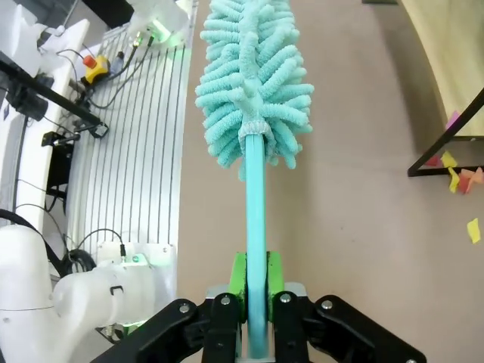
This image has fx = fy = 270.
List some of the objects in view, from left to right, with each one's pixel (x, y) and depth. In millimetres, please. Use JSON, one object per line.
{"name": "yellow paper scrap", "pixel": [448, 161], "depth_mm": 362}
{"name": "yellow paper scrap", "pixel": [455, 180], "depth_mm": 348}
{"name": "yellow paper scrap", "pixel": [473, 231], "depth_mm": 326}

